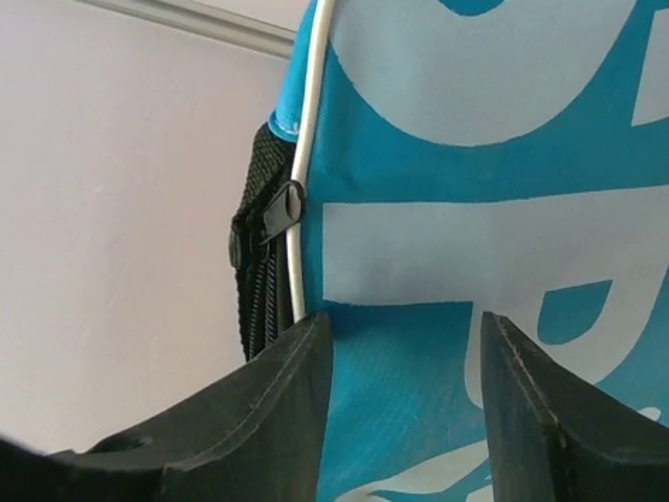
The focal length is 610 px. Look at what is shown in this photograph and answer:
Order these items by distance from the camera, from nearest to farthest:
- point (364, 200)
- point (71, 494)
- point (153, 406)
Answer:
point (71, 494)
point (364, 200)
point (153, 406)

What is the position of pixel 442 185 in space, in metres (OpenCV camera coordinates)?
(0.025, -0.015, 0.140)

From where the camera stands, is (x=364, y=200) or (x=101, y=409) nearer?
(x=364, y=200)

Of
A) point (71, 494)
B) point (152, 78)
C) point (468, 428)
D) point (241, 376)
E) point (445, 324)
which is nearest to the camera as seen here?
point (71, 494)

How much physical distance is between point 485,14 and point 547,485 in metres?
0.092

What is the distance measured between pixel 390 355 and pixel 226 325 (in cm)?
68.2

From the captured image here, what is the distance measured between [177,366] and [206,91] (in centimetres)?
34.7

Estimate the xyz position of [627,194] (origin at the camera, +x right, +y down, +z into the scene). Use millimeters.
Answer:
(82, -16, 162)

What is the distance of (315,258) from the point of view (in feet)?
0.454

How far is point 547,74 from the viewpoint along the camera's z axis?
5.28 inches

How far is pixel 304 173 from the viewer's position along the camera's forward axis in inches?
5.01

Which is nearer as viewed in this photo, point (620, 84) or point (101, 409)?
point (620, 84)

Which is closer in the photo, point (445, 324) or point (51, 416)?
point (445, 324)

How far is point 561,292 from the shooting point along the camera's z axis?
0.567 ft

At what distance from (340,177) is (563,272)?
78 mm

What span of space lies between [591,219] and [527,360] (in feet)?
0.246

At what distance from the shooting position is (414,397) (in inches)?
6.64

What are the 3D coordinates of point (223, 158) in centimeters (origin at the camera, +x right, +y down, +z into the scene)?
(-13.6, -11.6, 78.3)

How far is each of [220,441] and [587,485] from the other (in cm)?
4.3

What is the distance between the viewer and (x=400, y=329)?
0.156 metres

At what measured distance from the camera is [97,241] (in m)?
0.741

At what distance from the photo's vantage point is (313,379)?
132 millimetres

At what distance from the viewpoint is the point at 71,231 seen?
2.391ft
